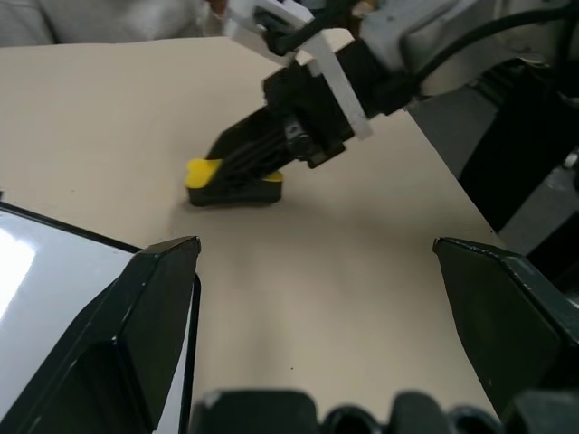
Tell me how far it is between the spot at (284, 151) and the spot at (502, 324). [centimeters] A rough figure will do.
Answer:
19 cm
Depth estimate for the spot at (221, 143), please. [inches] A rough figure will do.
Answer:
11 in
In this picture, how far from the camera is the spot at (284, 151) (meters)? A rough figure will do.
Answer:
0.25 m
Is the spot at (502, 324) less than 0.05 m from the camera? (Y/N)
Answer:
N
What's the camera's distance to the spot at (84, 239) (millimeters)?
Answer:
177 mm
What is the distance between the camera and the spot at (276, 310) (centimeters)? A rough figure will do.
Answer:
23 cm
